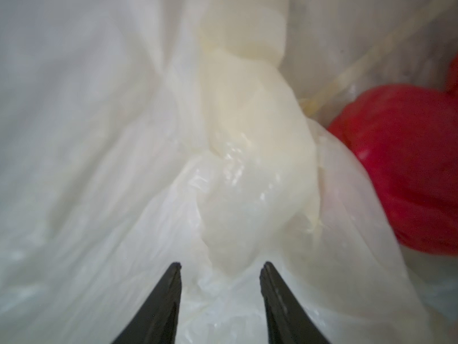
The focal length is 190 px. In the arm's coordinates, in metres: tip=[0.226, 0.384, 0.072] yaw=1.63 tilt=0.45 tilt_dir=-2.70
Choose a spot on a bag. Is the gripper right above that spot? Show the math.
Bag: at (71, 179)
Going straight down, the gripper lands at: (235, 231)
Error right in the picture ≈ -0.155 m
Error up in the picture ≈ 0.036 m
Picture right, in the arm's axes = (cos(yaw), sin(yaw)) = (cos(1.63), sin(1.63)) = (-0.059, 0.998)
Picture up, in the arm's axes = (-sin(yaw), cos(yaw)) = (-0.998, -0.059)
Move = error right × picture right + error up × picture up = -0.155 × (-0.059, 0.998) + 0.036 × (-0.998, -0.059) = (-0.027, -0.157) m
Goal = tip + move = (0.226, 0.384) + (-0.027, -0.157) = (0.199, 0.227) m
Distance to move = √((-0.027)² + (-0.157)²) = 0.159 m
Lined up (within 0.02 m)? 0.159 ≥ 0.02, so no
